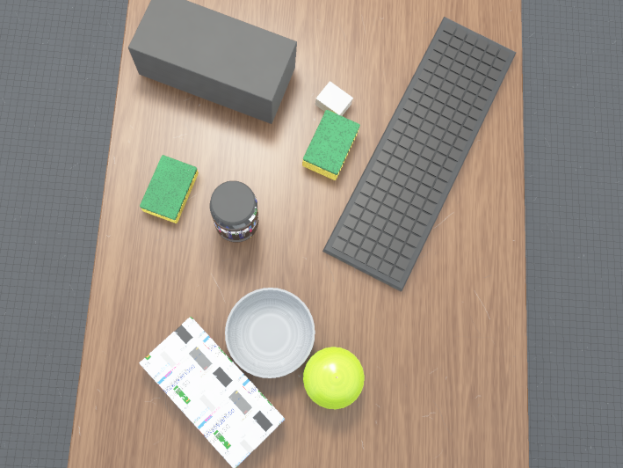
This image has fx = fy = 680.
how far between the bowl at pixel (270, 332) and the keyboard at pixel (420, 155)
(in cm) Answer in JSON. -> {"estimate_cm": 35.1}
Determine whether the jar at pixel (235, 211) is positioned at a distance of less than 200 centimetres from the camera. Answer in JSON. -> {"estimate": true}
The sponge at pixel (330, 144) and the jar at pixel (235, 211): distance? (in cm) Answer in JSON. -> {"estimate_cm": 20.1}
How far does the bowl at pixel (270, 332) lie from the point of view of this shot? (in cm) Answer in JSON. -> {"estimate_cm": 97.3}
